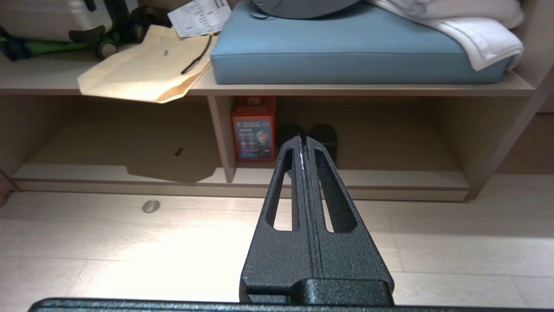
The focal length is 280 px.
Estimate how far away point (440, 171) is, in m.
0.957
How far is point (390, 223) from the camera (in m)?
0.900
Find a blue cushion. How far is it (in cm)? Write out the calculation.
Pixel: (360, 46)
Opposite edges: (217, 42), (456, 42)
Apparent span = 456 - 217 = 239 px
True span: about 57.3 cm
Distance = focal length * true span / apparent span = 280 * 57.3 / 239 = 67.1 cm
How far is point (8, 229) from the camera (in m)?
0.923
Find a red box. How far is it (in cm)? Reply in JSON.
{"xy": [252, 115], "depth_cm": 89.9}
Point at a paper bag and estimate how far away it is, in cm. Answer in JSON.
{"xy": [137, 75], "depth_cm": 74.7}
